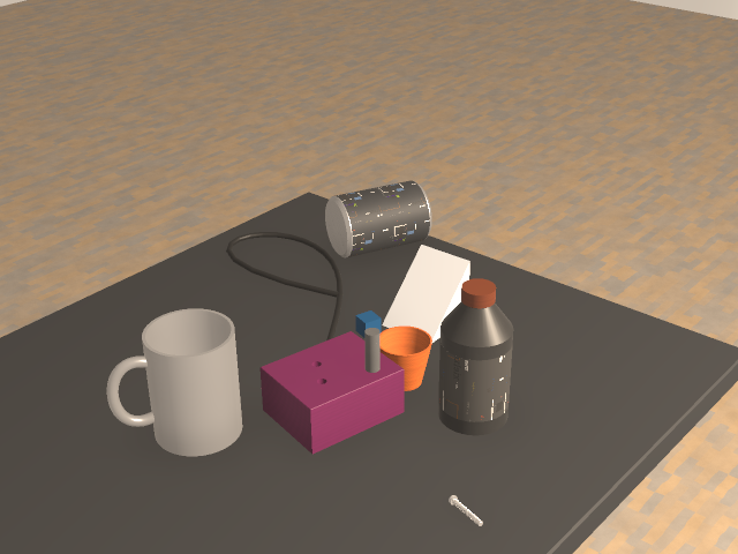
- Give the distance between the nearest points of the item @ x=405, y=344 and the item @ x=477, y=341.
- about 2.5 cm
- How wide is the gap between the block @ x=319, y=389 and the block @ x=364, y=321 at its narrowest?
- about 6.2 cm
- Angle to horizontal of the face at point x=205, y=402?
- about 90 degrees
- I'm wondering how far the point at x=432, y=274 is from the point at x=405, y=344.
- about 11.1 cm
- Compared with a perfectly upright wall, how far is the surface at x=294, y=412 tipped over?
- about 0 degrees
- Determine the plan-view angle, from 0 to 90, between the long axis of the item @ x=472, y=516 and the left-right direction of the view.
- about 55 degrees
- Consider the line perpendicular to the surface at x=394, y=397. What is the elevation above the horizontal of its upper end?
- about 0 degrees
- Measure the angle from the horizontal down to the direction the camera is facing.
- about 29 degrees
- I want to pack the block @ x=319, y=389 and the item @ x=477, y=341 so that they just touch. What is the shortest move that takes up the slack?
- about 3.2 cm
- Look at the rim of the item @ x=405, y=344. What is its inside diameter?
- about 4.9 cm
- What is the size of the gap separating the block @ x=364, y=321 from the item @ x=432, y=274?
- about 1.0 cm
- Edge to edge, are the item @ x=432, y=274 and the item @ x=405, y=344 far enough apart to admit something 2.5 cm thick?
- yes
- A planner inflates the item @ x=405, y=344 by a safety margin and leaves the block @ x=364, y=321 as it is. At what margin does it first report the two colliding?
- about 6.3 cm
